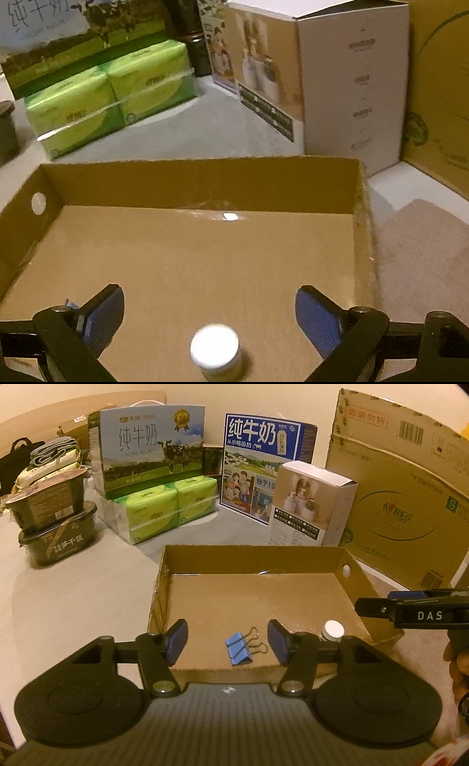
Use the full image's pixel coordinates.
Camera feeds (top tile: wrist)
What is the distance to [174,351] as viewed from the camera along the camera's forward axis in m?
0.24

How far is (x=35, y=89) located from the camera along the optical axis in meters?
0.48

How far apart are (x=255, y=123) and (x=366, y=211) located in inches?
7.11

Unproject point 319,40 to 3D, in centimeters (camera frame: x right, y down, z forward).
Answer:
(6.6, -11.4, 25.3)

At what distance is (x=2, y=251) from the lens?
29.8 cm

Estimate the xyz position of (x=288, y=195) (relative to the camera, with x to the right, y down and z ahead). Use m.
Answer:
(0.049, 0.004, 0.324)

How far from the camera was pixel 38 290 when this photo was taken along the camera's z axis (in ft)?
0.99

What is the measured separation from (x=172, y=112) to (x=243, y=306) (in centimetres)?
36.7

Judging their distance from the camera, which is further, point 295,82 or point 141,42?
point 141,42

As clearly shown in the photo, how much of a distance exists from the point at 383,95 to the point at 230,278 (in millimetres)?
218

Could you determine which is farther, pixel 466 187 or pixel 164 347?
pixel 466 187

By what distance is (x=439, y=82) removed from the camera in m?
0.29

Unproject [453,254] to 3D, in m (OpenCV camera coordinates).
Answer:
(0.193, 0.053, 0.271)

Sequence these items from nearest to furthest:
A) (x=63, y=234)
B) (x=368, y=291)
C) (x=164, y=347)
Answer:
(x=368, y=291) < (x=164, y=347) < (x=63, y=234)

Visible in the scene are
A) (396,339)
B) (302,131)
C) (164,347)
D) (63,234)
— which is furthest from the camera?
(63,234)

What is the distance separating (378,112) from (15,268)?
0.39 meters

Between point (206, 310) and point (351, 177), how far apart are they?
6.37 inches

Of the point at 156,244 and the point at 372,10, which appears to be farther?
the point at 156,244

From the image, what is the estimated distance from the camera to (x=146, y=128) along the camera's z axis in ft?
1.71

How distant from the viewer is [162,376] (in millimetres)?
228

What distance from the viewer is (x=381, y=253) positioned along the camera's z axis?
0.29m

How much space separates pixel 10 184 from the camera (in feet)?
1.53

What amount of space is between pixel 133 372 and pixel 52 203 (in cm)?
23.2
